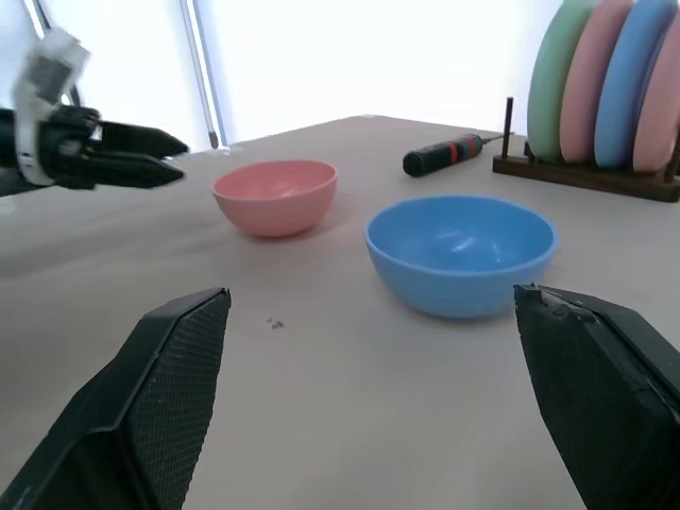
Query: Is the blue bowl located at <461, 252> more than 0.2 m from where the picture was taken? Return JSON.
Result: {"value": true}
